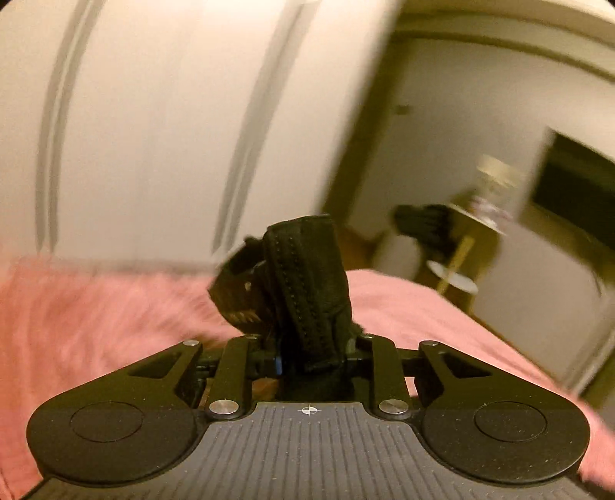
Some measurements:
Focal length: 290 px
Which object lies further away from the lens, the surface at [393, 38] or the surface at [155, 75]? the surface at [393, 38]
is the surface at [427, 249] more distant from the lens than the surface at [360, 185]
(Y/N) N
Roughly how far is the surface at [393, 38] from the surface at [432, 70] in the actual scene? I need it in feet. 2.1 ft
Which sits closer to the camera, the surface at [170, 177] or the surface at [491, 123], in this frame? the surface at [170, 177]
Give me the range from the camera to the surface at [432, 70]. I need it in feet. 6.1 ft
